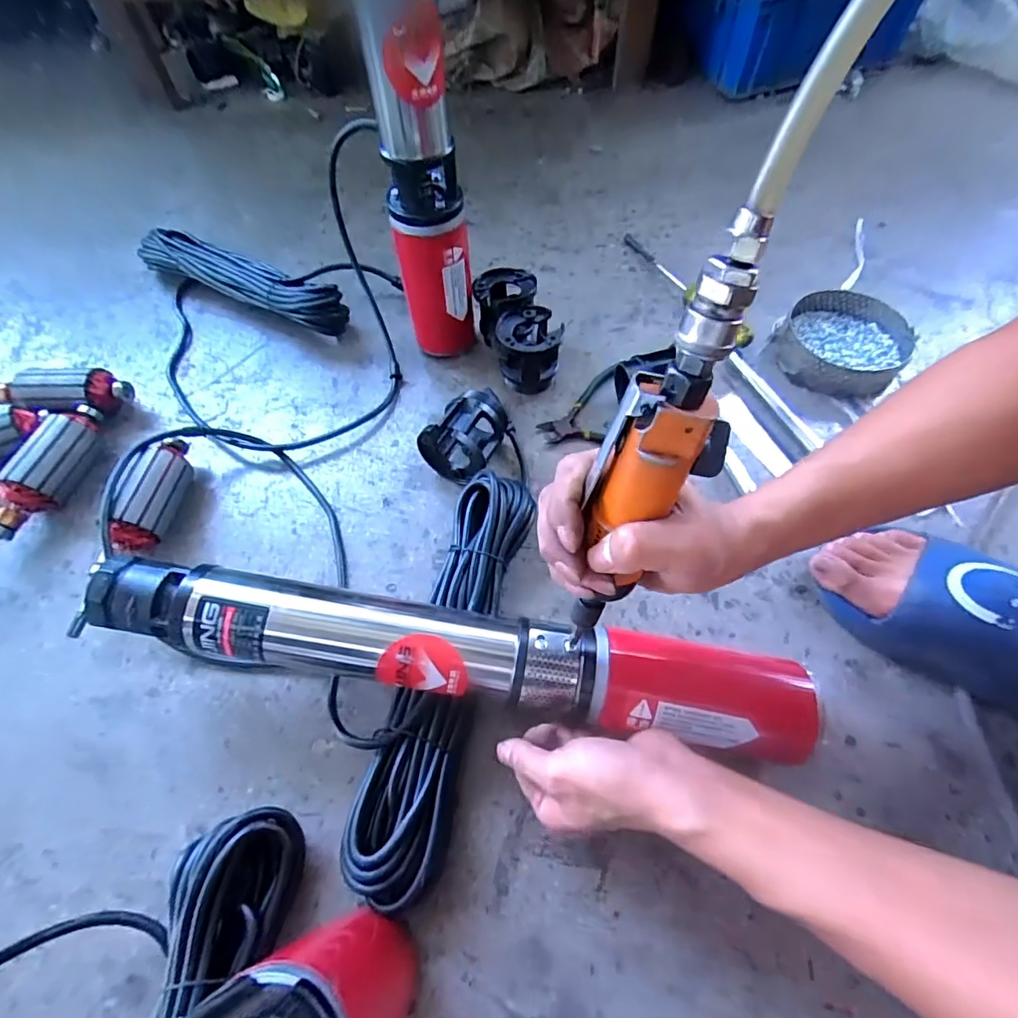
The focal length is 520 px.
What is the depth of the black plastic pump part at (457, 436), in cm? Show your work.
Edges: (498, 399), (431, 468)
Physical span: about 10.0 cm
Apparent span = sqrt((498 - 431)^2 + (468 - 399)^2) = 96 px
Distance = focal length * physical span / apparent span = 520 * 10.0 / 96 = 54.2 cm
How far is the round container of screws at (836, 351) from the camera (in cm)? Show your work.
Edges: (772, 345), (915, 345)
Physical span: about 17.1 cm
Apparent span = 915 - 772 = 143 px
Distance = focal length * physical span / apparent span = 520 * 17.1 / 143 = 62.2 cm
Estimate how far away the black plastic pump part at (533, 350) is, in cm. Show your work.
Edges: (531, 305), (531, 395)
Physical span: about 10.3 cm
Apparent span = 395 - 305 = 90 px
Distance = focal length * physical span / apparent span = 520 * 10.3 / 90 = 59.5 cm
